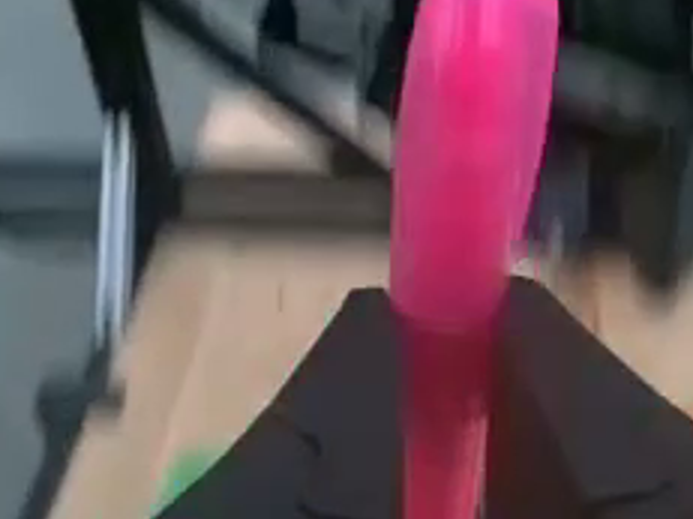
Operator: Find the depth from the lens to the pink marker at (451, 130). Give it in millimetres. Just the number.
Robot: 87
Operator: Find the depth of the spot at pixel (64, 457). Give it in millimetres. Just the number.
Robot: 634
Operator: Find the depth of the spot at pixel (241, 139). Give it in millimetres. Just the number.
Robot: 841
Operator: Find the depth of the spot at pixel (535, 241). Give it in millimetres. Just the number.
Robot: 735
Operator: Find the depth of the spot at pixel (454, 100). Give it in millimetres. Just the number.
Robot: 86
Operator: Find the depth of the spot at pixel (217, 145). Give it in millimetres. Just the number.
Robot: 836
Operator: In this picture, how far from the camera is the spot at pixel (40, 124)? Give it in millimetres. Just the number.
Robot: 2318
